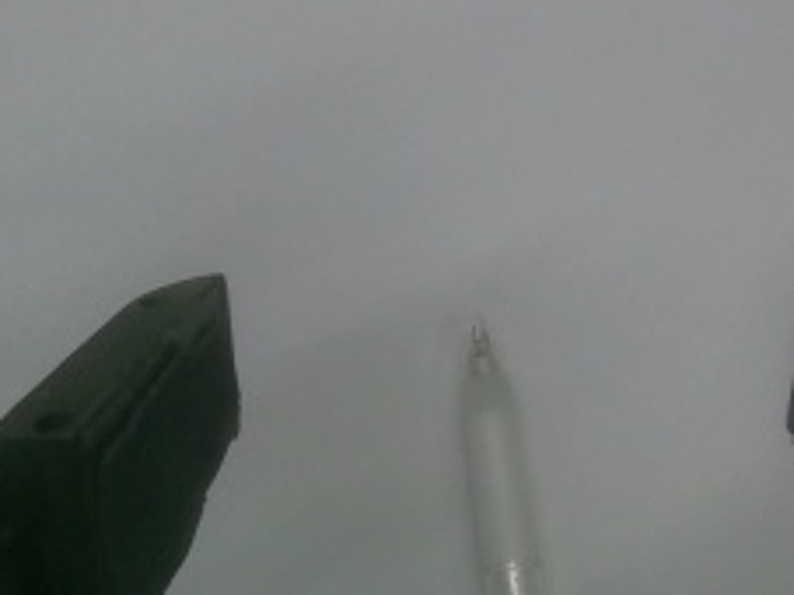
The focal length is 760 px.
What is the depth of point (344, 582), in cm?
15.0
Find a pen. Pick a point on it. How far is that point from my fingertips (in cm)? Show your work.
Where the fingertips would meet: pixel (505, 320), depth ≈ 11.4 cm
Pen: pixel (498, 495), depth ≈ 15.4 cm
Ahead = object depth - fingertip depth = 15.4 - 11.4 = 4.0 cm
Right of the fingertips ≈ 0.2 cm
Down from the fingertips ≈ 3.8 cm
Straight-line distance = sqrt(ahead^2 + right^2 + down^2) = sqrt(4.0^2 + 0.2^2 + 3.8^2) = 5.5 cm
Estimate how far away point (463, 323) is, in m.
0.179
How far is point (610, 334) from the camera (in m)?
0.181
